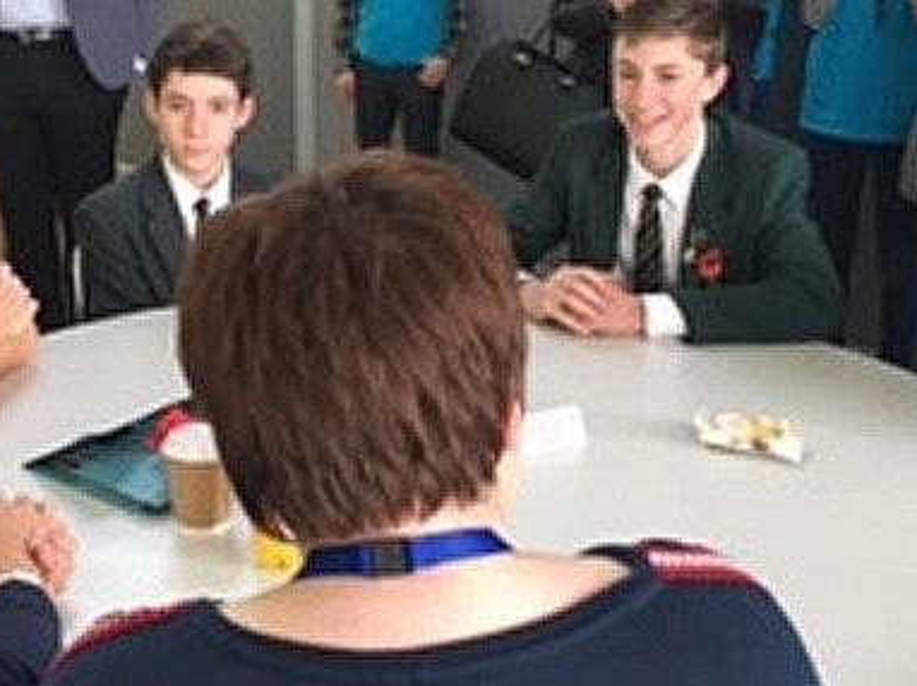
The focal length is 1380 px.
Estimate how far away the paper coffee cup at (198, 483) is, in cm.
138.2
